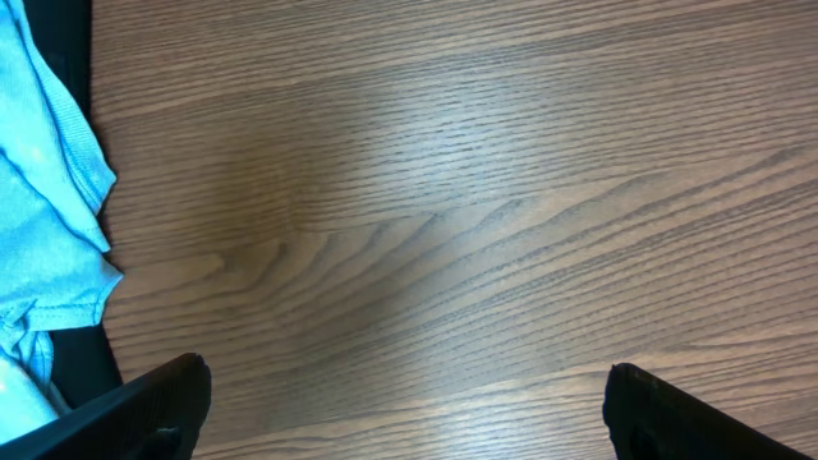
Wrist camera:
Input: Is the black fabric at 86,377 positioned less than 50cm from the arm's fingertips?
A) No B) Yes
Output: B
